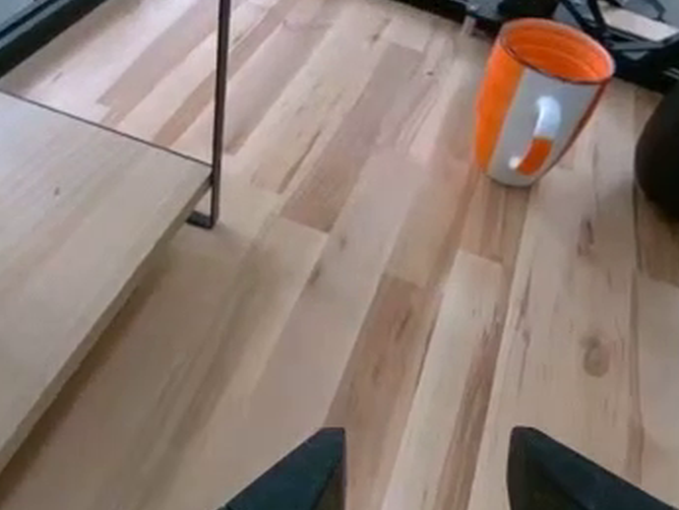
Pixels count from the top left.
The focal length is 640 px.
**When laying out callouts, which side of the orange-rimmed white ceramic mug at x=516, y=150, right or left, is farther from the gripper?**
Right

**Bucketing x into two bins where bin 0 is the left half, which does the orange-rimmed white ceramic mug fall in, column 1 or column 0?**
Column 1

